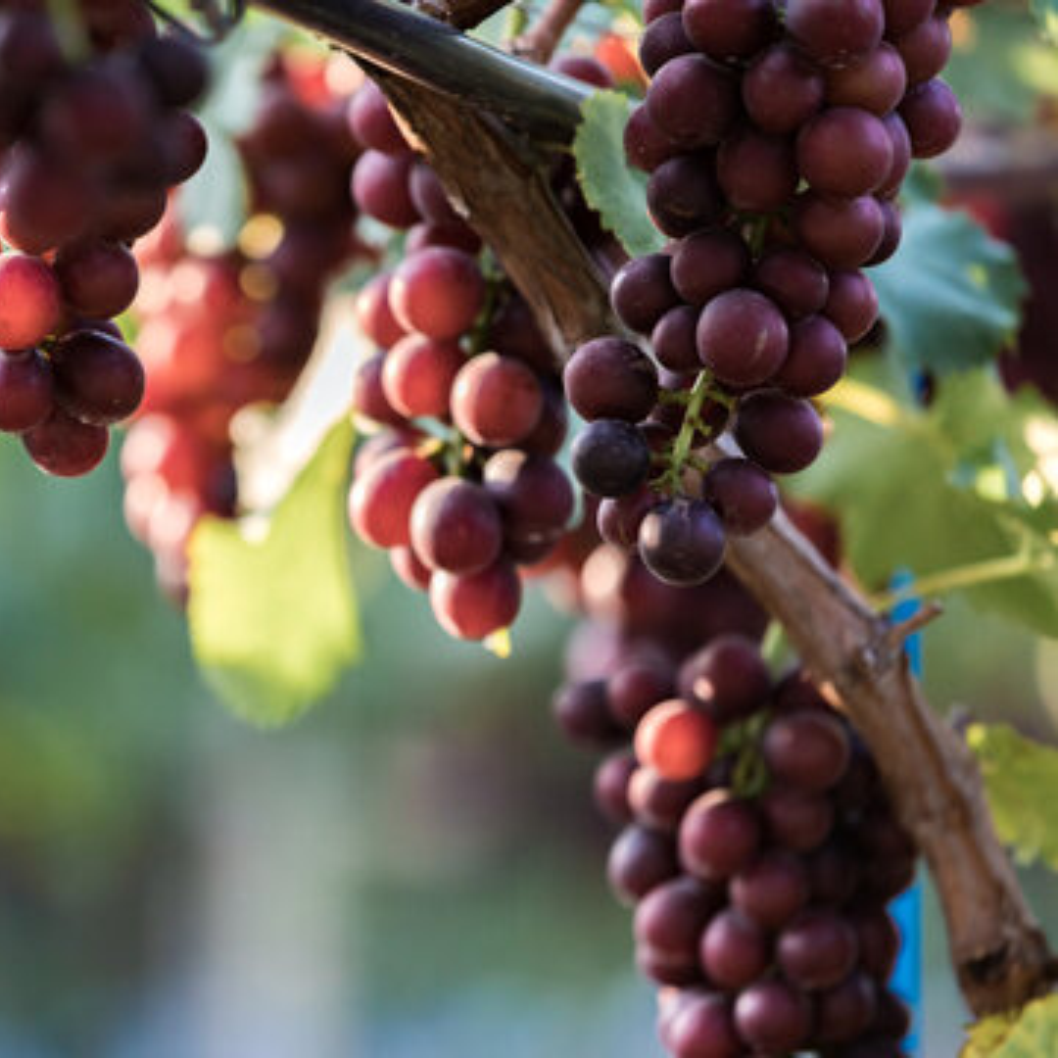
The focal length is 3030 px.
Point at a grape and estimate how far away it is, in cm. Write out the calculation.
Pixel: (456, 527)
Opposite edges: (427, 486), (483, 568)
Apparent size = sqrt((483 - 427)**2 + (568 - 486)**2) = 99 px
Real size ~ 2.0 cm
Depth = focal length * real size / apparent size = 3030 * 2.0 / 99 = 61.2 cm
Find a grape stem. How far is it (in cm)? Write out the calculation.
Pixel: (689, 433)
Opposite edges: (668, 492), (706, 371)
Apparent size = sqrt((706 - 668)**2 + (492 - 371)**2) = 127 px
Real size ~ 2.1 cm
Depth = focal length * real size / apparent size = 3030 * 2.1 / 127 = 50.1 cm
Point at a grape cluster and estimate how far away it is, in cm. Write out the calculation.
Pixel: (448, 401)
Opposite edges: (371, 83), (495, 630)
Apparent size = sqrt((495 - 371)**2 + (630 - 83)**2) = 561 px
Real size ~ 11.2 cm
Depth = focal length * real size / apparent size = 3030 * 11.2 / 561 = 60.5 cm
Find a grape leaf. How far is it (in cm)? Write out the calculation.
Pixel: (280, 598)
Opposite edges: (245, 718), (339, 424)
Apparent size = sqrt((339 - 245)**2 + (718 - 424)**2) = 309 px
Real size ~ 7.6 cm
Depth = focal length * real size / apparent size = 3030 * 7.6 / 309 = 74.5 cm
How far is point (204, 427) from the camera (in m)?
0.838
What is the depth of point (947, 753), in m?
0.623
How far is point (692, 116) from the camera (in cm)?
51.0
